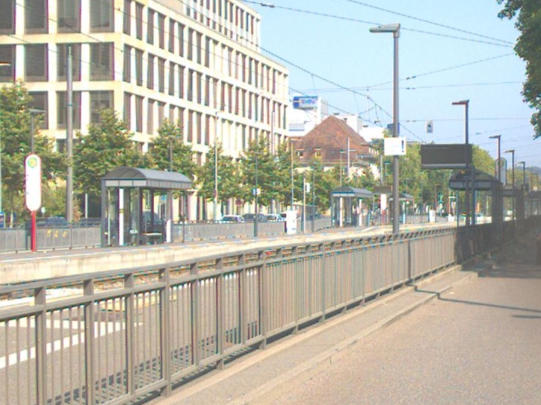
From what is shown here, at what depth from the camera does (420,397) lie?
10.1 metres

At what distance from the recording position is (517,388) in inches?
424

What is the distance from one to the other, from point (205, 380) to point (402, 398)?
1.66 metres

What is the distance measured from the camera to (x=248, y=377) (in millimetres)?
10384

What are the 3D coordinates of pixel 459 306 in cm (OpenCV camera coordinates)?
(319, 169, 2023)

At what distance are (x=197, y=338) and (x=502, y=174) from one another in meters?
47.9

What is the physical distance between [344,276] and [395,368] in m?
4.05

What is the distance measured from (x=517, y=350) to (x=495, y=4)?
82.5 ft

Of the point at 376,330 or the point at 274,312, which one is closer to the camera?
the point at 274,312

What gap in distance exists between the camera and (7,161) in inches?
2558

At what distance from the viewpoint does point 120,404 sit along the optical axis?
820 centimetres

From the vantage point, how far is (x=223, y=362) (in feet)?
34.3

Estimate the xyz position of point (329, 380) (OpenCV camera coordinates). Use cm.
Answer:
(55, 156, 1112)

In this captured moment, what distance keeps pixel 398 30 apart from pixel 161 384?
14.0 metres

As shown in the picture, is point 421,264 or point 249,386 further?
point 421,264

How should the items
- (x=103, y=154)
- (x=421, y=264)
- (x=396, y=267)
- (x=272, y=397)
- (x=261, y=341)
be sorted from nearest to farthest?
1. (x=272, y=397)
2. (x=261, y=341)
3. (x=396, y=267)
4. (x=421, y=264)
5. (x=103, y=154)

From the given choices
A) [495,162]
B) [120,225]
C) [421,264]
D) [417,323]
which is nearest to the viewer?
[417,323]

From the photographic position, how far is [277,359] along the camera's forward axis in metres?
11.7

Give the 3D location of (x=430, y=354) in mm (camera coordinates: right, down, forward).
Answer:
(1763, 1617, 13298)

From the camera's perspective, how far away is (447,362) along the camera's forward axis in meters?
12.6

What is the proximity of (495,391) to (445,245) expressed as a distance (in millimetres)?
18072

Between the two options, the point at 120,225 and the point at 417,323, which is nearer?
the point at 417,323

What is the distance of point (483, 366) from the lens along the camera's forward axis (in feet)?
40.2
